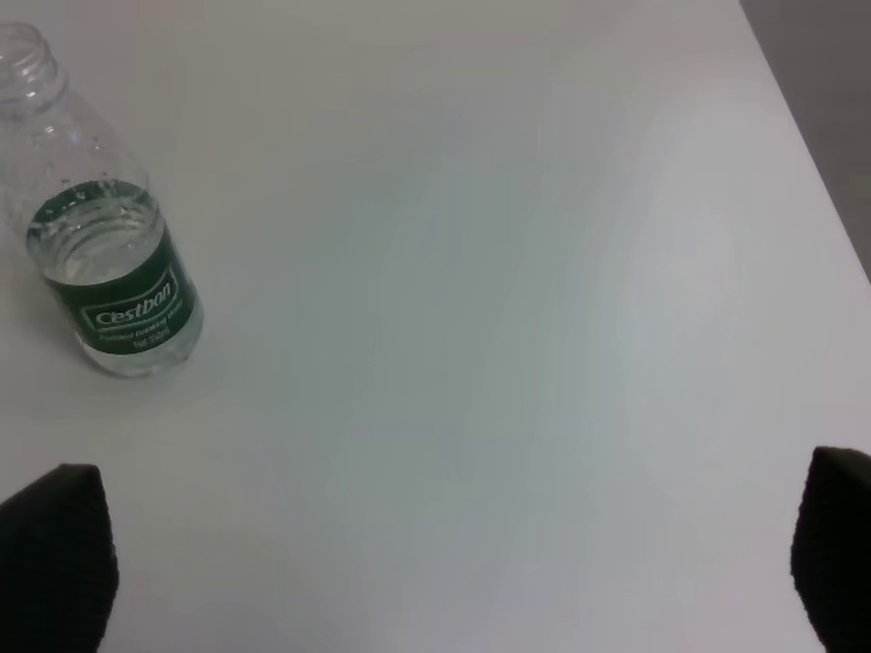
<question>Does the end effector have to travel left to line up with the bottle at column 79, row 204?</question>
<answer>yes</answer>
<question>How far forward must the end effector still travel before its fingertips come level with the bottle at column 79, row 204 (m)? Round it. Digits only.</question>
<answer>0.23</answer>
